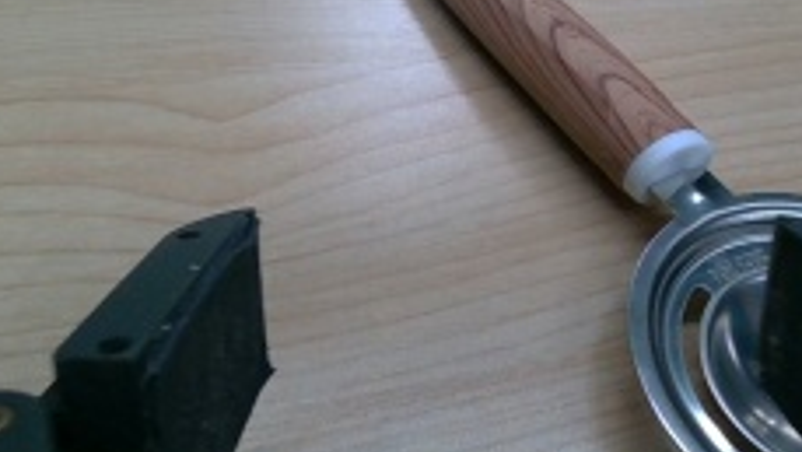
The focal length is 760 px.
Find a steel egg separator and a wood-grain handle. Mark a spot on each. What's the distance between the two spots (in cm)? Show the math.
Steel egg separator: at (702, 264), depth: about 14.1 cm
Wood-grain handle: at (593, 92), depth: about 15.7 cm
Offset across the image: about 3.9 cm
Depth offset = 15.7 - 14.1 = 1.6 cm
Straight-line distance = sqrt(offset across the image^2 + depth offset^2) = sqrt(3.9^2 + 1.6^2) = 4.2 cm
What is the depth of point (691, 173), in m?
0.151
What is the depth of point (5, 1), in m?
0.186
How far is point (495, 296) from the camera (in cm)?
14.5
